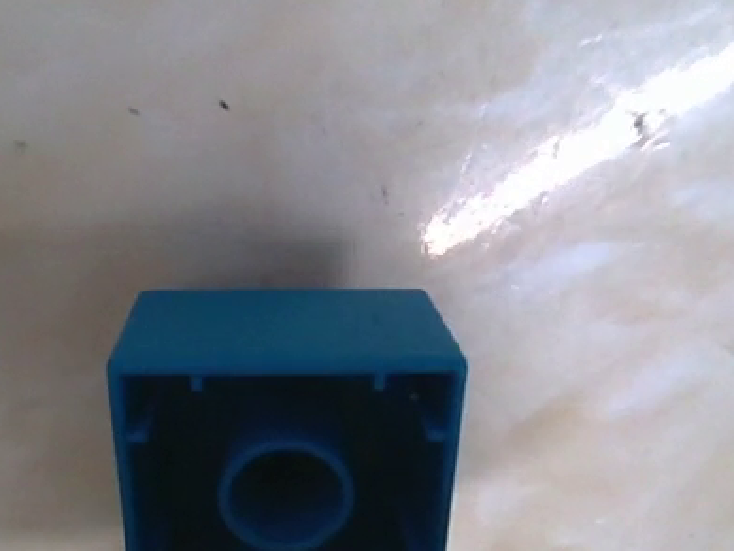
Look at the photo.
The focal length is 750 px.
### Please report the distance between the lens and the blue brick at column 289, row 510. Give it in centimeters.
8 cm

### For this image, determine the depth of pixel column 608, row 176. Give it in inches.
4 in

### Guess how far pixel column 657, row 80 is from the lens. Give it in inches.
4 in

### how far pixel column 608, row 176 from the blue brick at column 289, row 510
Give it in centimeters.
6 cm

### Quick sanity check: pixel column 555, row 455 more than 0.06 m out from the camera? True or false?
True

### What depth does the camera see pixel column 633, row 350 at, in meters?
0.11 m

